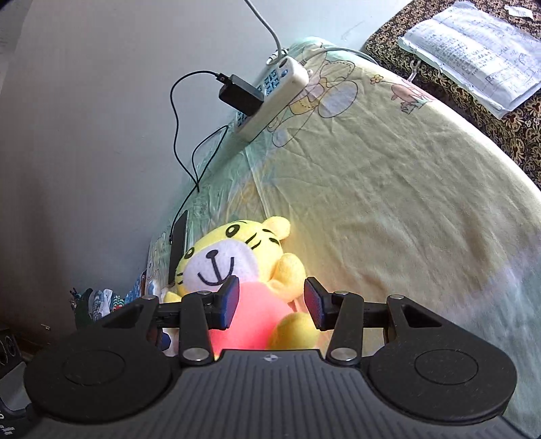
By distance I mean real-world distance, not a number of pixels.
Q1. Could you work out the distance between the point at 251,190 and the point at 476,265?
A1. About 0.310 m apart.

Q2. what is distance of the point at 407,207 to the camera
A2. 0.178 m.

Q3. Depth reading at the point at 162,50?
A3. Around 0.420 m.

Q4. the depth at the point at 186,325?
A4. Roughly 0.070 m from the viewpoint.

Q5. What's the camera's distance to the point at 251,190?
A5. Roughly 0.375 m from the viewpoint.

